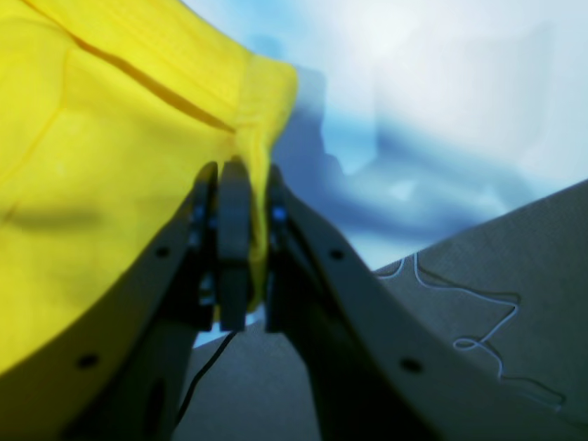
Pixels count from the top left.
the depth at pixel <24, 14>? 11.9 centimetres.
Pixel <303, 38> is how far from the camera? 12.8 centimetres.
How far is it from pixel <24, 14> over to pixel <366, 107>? 12.0 centimetres.
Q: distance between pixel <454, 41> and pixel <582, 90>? 4.4 centimetres.
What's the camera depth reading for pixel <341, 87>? 13.5 centimetres.
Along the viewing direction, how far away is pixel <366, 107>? 13.8 centimetres.
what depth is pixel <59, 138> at 13.2 centimetres.
